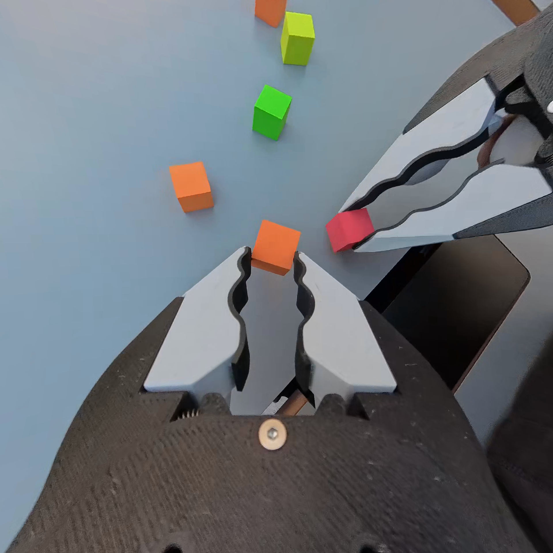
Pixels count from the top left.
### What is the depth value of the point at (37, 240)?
0.170 meters

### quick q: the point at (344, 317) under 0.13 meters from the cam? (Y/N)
Y

